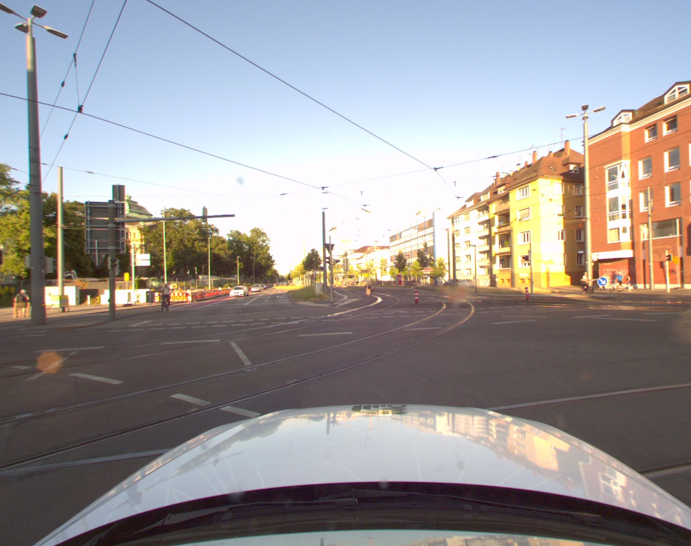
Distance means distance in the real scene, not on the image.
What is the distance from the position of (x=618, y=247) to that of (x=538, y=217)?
11732mm

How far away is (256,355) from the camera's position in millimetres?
7362

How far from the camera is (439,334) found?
889 centimetres

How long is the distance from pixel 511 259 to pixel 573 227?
10.8 meters

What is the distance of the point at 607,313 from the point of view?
36.5 ft

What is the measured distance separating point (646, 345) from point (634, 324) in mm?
3056

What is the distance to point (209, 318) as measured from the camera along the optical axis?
16955 mm

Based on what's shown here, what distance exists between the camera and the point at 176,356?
25.4 feet

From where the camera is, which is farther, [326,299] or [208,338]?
[326,299]

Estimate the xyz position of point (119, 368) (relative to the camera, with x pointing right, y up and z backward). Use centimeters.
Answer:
(-419, -177, -672)

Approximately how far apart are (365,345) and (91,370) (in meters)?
5.33

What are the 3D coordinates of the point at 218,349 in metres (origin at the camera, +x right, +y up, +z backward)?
(-2.95, -1.78, -8.28)

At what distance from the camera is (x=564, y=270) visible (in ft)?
143

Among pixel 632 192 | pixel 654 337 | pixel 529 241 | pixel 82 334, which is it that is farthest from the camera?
pixel 529 241

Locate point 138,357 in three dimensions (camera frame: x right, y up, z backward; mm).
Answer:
(-4540, -1842, -7910)

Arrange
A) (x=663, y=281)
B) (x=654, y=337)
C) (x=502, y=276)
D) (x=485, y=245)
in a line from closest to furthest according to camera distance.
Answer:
1. (x=654, y=337)
2. (x=663, y=281)
3. (x=502, y=276)
4. (x=485, y=245)

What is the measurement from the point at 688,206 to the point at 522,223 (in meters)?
21.3

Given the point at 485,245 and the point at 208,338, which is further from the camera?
the point at 485,245

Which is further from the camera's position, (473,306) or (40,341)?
(473,306)

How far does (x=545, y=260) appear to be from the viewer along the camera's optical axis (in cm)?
4326

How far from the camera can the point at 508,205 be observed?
164 feet

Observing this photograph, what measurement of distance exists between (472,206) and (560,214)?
20.7m

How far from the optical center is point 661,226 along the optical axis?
32.0 meters
